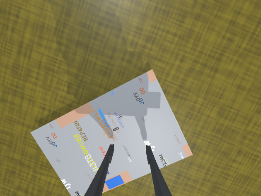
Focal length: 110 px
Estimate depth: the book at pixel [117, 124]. About 17.8 centimetres.
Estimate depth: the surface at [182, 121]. About 19.7 centimetres.
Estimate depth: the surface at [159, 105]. About 17.1 centimetres.
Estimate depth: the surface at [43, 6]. About 17.8 centimetres.
